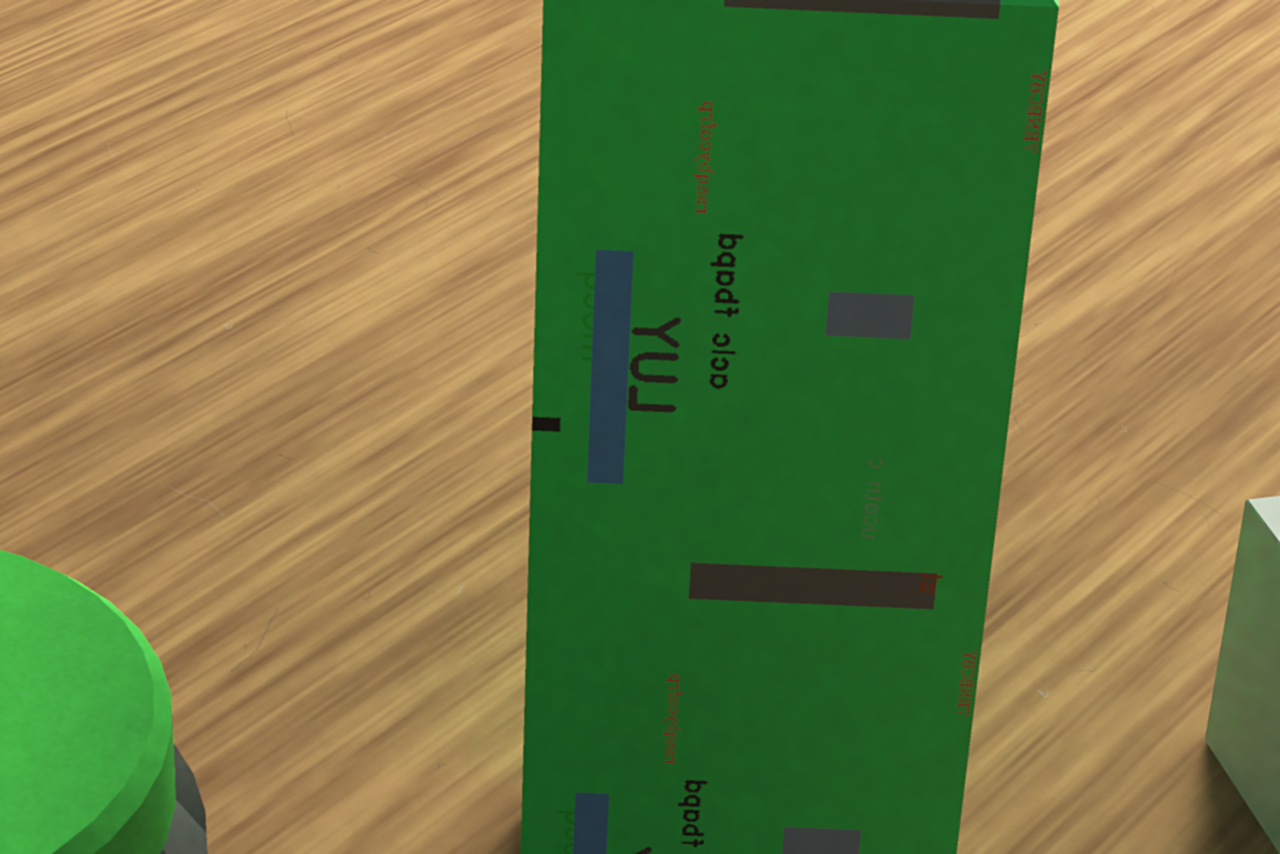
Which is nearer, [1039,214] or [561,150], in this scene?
[561,150]

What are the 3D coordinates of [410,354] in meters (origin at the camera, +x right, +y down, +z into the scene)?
(-0.052, -0.016, 0.710)

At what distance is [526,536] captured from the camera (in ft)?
2.133

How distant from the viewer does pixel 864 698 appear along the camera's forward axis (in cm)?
47.3

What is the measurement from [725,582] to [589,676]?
27 mm

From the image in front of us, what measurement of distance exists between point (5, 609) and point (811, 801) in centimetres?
15.1

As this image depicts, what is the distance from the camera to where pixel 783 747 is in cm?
47.9

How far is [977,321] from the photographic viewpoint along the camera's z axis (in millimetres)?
438

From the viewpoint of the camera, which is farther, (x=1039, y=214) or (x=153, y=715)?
(x=1039, y=214)

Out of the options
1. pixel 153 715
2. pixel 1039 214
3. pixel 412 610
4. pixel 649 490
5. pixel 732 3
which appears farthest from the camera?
pixel 1039 214

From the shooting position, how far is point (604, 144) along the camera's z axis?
42.5 cm

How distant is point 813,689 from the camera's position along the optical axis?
473mm

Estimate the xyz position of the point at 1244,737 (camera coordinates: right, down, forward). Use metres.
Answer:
(0.112, 0.057, 0.582)

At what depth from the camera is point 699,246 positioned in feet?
1.420

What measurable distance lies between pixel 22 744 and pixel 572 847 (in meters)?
0.148

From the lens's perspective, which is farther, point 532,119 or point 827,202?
point 532,119

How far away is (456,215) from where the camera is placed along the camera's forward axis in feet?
2.517

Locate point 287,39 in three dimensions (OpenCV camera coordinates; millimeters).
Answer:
(-95, -104, 848)

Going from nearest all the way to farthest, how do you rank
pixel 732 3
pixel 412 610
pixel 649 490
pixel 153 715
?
pixel 153 715 < pixel 732 3 < pixel 649 490 < pixel 412 610

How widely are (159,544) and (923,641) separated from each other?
224mm

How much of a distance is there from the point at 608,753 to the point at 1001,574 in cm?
18.4

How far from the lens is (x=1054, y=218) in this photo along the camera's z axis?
779 mm

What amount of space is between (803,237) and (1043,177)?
0.376 meters
